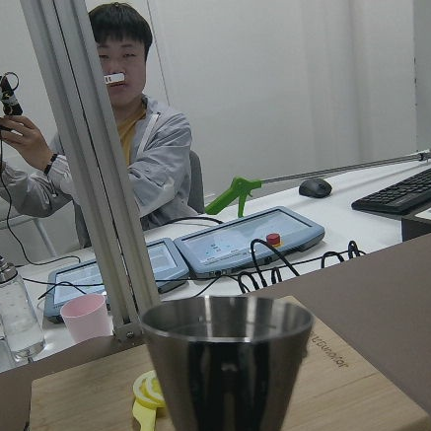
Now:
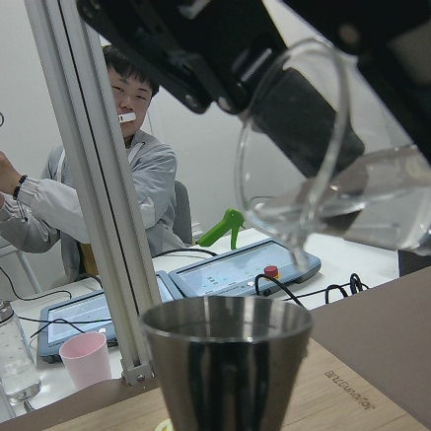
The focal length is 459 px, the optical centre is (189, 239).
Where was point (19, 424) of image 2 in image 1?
[13, 375]
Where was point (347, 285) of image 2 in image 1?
[345, 252]
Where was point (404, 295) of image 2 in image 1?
[397, 261]
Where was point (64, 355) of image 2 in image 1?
[65, 314]
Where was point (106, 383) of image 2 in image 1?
[98, 339]
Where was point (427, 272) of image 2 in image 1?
[424, 240]
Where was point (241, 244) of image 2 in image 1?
[247, 212]
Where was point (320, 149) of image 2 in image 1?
moved
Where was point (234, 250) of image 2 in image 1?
[240, 218]
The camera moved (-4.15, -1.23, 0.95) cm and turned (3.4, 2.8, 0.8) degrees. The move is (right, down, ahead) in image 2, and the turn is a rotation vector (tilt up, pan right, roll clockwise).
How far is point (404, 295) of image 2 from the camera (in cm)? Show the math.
In image 1: (397, 261)
Lens distortion: small
Without the rotation = (397, 261) rotated by (-3.4, -2.8, -0.8) degrees = (372, 285)
Shift in x = 372 - 404 = -32 px
Pixels from centre = 372 - 189 = 183 px
Depth = (focal length * move right - pixels from centre * move ahead) / shift = (459 * (-4.15) - 183 * 0.95) / (-32) = (-1904.85 - 173.85) / (-32) = -2078.7 / (-32) = 65.0 cm
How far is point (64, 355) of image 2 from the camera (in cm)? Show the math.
In image 1: (65, 314)
Lens distortion: small
Without the rotation = (65, 314) rotated by (-3.4, -2.8, -0.8) degrees = (40, 346)
Shift in x = 40 - 64 = -24 px
Pixels from centre = 40 - 189 = -149 px
Depth = (focal length * move right - pixels from centre * move ahead) / shift = (459 * (-4.15) - (-149) * 0.95) / (-24) = (-1904.85 - (-141.55)) / (-24) = -1763.3 / (-24) = 73.5 cm
